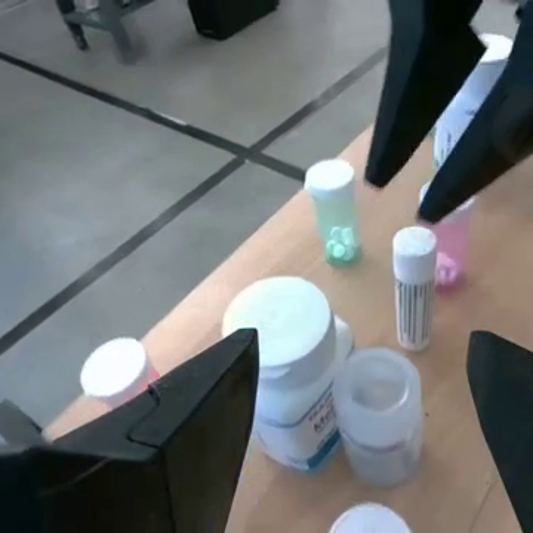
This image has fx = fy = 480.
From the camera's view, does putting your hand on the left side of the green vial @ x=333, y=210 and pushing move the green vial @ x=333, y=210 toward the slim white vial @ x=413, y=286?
yes
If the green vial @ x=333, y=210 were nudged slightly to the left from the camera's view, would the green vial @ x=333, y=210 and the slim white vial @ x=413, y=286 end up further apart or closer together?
further apart
